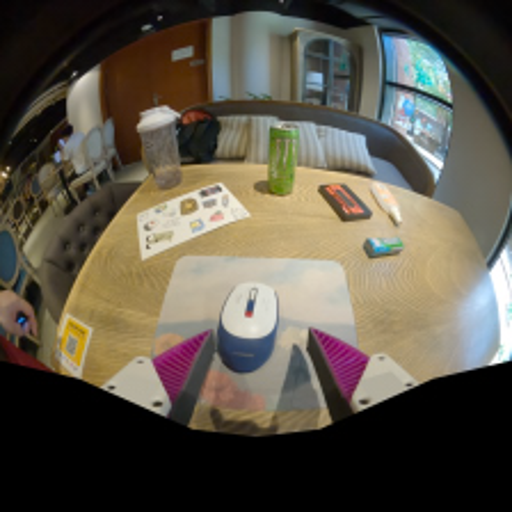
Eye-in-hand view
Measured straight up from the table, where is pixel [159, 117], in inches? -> 7.6
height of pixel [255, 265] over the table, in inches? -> 0.0
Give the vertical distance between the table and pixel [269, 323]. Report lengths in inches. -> 1.6
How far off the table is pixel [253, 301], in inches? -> 1.5
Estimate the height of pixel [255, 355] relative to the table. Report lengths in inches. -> 1.3
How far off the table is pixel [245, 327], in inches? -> 1.8
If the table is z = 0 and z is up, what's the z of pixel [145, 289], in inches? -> 0.0
